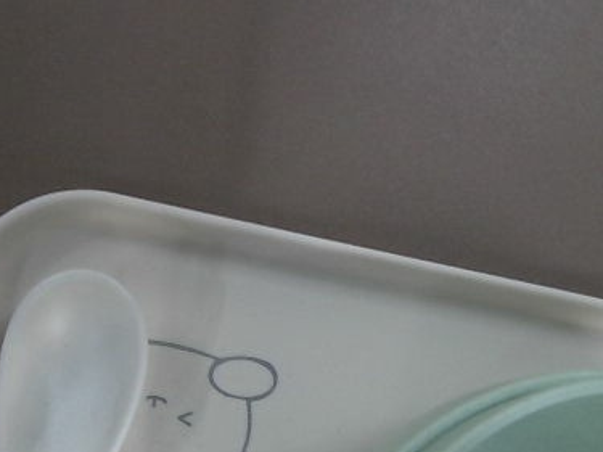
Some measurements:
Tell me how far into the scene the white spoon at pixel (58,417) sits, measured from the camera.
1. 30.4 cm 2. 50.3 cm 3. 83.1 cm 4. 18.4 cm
4.
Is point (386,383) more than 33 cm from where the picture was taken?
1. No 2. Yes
1.
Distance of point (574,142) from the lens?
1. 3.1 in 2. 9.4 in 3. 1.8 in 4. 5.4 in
2.
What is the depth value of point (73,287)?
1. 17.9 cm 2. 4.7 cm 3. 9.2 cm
1.
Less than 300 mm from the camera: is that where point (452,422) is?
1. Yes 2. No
1.
